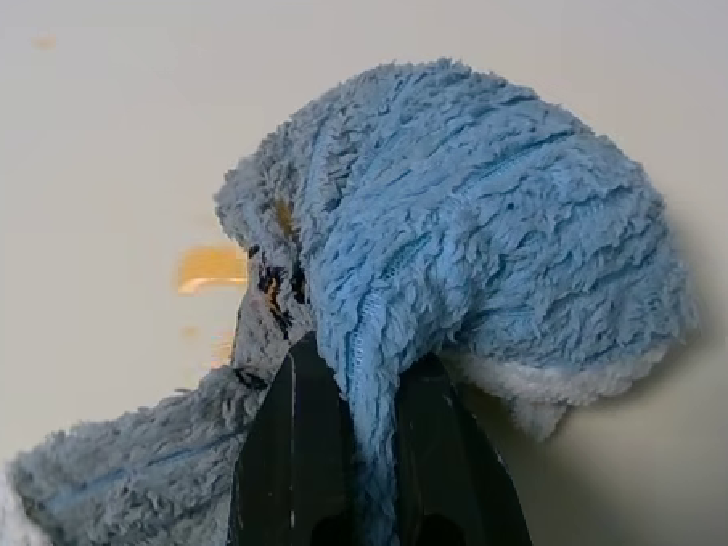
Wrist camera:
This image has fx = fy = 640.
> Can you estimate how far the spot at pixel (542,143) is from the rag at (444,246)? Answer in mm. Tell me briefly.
The distance is about 28 millimetres.
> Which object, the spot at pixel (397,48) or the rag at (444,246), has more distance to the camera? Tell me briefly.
The spot at pixel (397,48) sits farther back.
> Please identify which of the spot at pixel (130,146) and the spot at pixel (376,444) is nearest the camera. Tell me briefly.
The spot at pixel (376,444) is the nearer one.
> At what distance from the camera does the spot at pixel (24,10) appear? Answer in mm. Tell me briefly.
About 273 millimetres from the camera.
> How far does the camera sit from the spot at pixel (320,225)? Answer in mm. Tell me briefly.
I'd estimate 115 millimetres.
